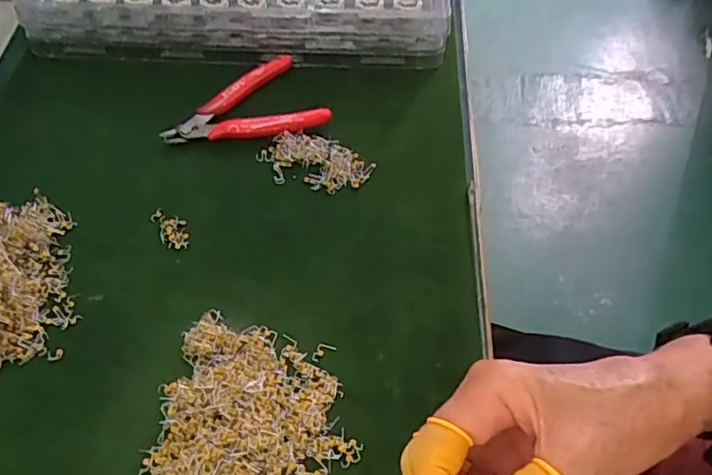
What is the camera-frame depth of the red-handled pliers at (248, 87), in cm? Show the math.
Edge pixels: (160, 136), (331, 112)
Actual span across the view ≈ 13.2 cm
Span in the image = √((331 - 160)² + (136 - 112)²) = 173 px
Focal length ≈ 570 px
Depth = focal length · actual span / span in the image = 570 · 13.2 / 173 = 43.5 cm
